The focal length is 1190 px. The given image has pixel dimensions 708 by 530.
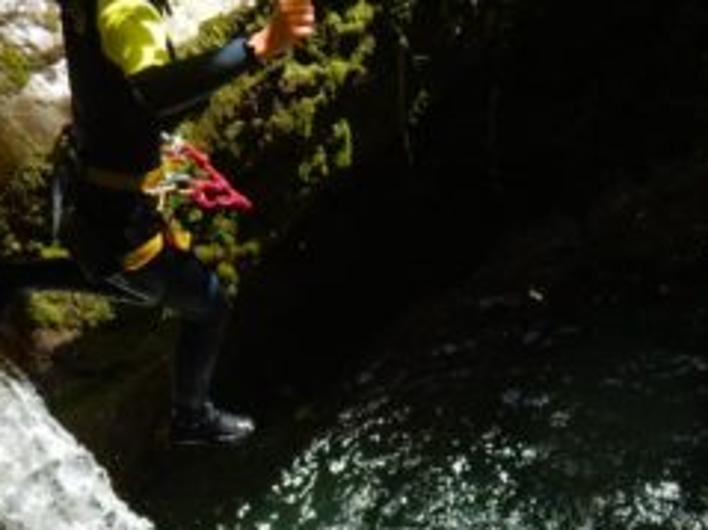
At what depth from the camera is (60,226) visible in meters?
4.89

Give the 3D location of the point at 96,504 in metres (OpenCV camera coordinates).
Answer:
(-1.31, 1.23, 6.19)

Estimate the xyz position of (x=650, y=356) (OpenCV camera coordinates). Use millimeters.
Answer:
(1982, 614, 7842)

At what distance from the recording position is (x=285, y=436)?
7.66 meters

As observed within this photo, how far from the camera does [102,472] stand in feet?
20.8

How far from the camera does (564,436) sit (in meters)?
7.35

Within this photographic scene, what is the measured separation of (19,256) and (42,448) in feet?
3.15

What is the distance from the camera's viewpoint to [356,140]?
290 inches

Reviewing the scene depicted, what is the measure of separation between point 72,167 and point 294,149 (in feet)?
7.60

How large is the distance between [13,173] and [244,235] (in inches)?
53.5

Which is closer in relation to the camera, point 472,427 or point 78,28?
point 78,28

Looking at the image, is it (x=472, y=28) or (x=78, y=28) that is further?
(x=472, y=28)

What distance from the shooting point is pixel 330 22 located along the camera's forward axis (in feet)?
22.6

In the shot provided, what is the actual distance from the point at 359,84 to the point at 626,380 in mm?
2583

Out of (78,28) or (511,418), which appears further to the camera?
(511,418)

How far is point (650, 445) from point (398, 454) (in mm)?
1559

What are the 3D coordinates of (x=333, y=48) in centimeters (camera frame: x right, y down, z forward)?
(-11, -124, 695)

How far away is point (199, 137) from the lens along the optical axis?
6340 millimetres

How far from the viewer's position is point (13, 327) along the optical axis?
6108 millimetres

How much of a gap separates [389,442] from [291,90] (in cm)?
228

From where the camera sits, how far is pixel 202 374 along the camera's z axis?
5364mm
